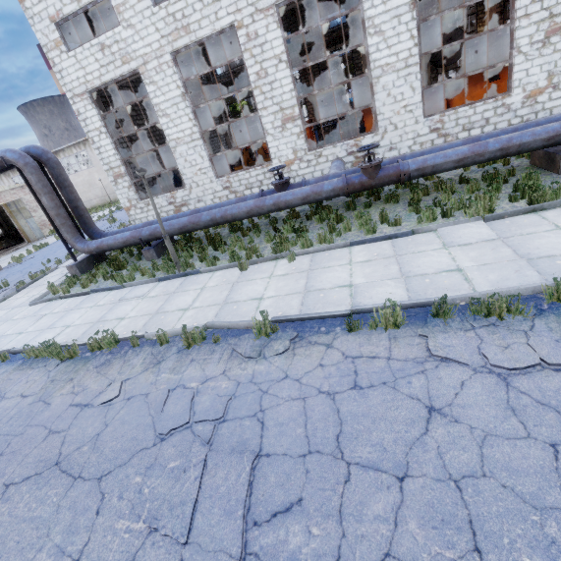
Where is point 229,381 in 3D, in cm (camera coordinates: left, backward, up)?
(83, -503, -163)

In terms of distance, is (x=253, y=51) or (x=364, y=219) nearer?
(x=364, y=219)

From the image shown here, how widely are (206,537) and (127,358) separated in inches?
170

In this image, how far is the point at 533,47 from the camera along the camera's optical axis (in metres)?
10.8

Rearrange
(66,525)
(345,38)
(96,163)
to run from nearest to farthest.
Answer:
(66,525), (345,38), (96,163)

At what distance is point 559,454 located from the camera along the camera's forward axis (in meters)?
3.00

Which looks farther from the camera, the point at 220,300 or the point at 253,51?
the point at 253,51

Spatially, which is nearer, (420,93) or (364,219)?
(364,219)

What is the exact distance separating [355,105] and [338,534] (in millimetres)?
52522

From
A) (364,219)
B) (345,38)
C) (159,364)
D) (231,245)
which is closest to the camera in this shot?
(159,364)

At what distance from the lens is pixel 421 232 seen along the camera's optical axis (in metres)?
7.80

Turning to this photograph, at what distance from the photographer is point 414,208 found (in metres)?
9.09

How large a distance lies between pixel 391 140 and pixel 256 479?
1301 centimetres

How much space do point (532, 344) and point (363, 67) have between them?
2871 cm

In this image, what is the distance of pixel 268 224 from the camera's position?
1218cm

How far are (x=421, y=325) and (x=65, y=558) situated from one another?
17.5 feet

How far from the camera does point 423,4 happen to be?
23459 mm

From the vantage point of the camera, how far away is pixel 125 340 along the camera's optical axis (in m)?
7.16

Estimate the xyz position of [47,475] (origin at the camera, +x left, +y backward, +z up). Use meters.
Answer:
(3.32, -4.34, -2.77)

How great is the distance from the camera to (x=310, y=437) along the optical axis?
379 cm

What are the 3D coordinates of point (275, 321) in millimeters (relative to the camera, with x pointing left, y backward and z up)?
(105, -6038, -797)

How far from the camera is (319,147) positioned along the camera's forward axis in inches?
531

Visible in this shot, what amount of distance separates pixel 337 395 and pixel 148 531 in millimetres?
2629
